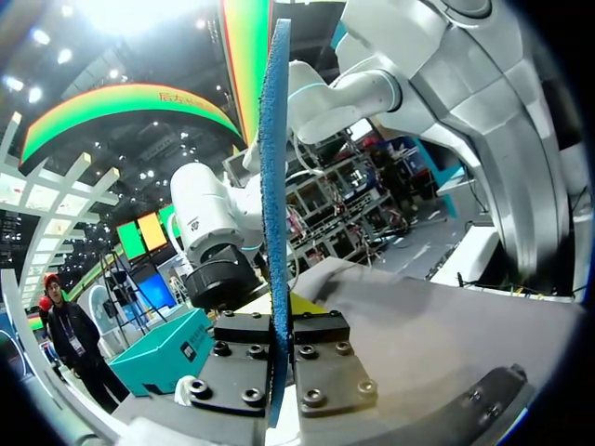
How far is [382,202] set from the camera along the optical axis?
2.651 metres

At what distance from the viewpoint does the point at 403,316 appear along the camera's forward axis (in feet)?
0.928

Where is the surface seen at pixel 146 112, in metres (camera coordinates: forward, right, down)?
(2.954, -3.155, -2.401)

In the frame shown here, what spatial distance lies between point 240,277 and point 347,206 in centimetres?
251.4

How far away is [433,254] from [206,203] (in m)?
2.043

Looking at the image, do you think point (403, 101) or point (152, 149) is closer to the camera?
point (403, 101)

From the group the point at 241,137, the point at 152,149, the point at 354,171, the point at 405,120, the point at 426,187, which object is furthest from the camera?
the point at 241,137

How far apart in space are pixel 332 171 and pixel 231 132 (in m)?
4.288

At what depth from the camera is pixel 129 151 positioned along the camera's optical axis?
151.35 inches

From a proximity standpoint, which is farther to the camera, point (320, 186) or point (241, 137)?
point (241, 137)

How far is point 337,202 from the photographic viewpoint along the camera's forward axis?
2.498 m

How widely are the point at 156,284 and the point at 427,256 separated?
7041 mm

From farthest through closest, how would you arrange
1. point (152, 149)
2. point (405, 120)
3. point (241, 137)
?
point (241, 137) > point (152, 149) > point (405, 120)

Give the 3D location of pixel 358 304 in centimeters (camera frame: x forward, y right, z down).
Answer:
(42.4, 16.4, 19.7)

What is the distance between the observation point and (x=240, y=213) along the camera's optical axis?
35.3 cm

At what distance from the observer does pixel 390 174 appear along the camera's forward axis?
12.371 ft

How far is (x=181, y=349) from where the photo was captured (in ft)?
1.331

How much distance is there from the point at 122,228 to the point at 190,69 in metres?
5.491

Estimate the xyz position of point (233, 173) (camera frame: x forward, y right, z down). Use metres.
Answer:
(2.350, -0.704, -0.612)

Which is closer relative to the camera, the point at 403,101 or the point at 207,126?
the point at 403,101

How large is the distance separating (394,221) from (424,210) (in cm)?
86.6

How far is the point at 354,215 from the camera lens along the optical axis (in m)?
2.524

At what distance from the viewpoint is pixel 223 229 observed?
0.263 meters
